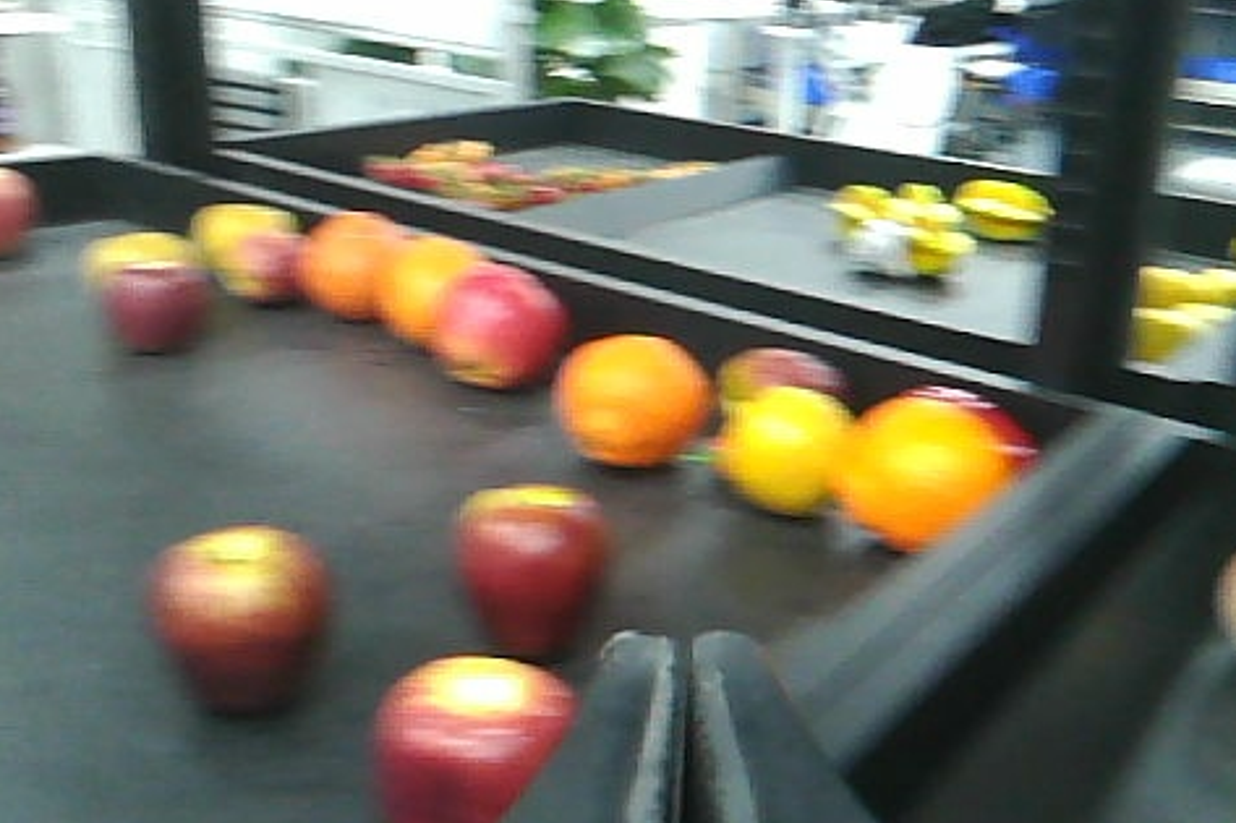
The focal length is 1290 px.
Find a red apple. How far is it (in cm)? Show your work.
Pixel: (534, 542)
Opposite edges: (458, 570), (602, 570)
Size in the image = 602 − 458 = 144 px
Real size ≈ 6.9 cm
Depth = focal length × real size / size in the image = 1290 × 6.9 / 144 = 61.8 cm
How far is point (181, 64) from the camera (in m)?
1.437
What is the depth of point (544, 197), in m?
1.601
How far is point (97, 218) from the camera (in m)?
1.452
